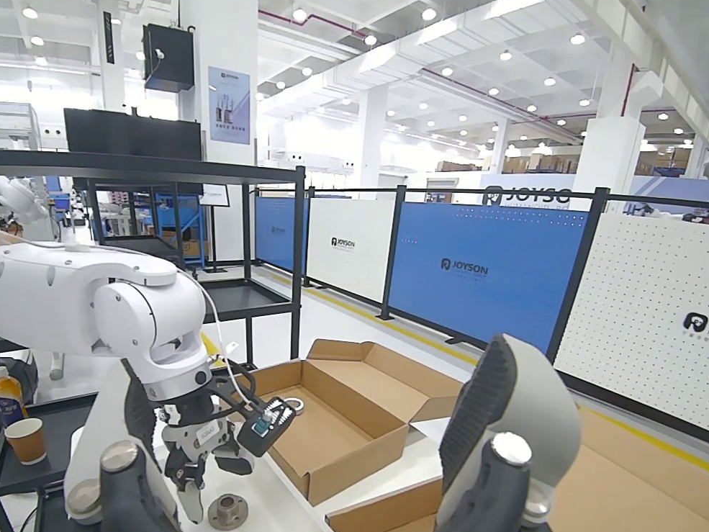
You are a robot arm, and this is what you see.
Q1. Work out how far the flange is from the camera's viewpoint.
A1. 17.2 inches

Q2. In the real world, how wide is the flange?
A2. 2.1 inches

